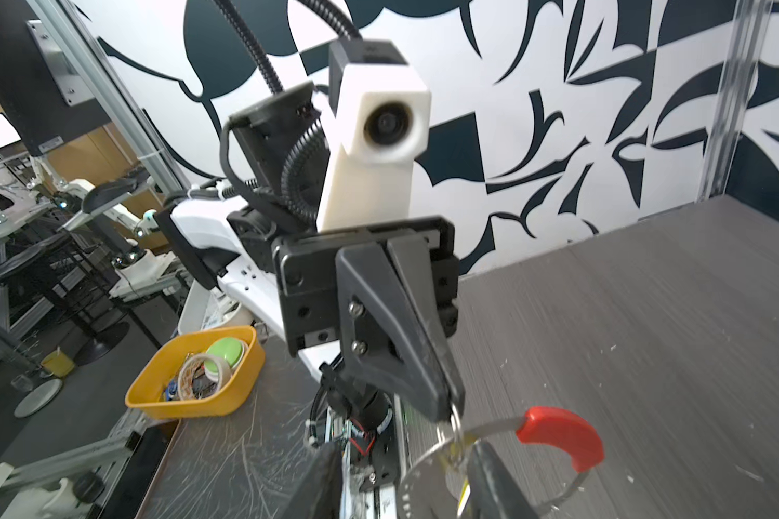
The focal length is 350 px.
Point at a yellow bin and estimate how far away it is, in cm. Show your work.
Location: (144, 396)
Edges: (136, 378), (261, 368)
Size in the image = √((261 - 136)² + (378 - 368)²) = 125 px
Real size ≈ 25.3 cm
Depth = focal length × real size / size in the image = 350 × 25.3 / 125 = 70.8 cm
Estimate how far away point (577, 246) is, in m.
0.718
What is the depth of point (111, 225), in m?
1.084
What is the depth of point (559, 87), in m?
0.630
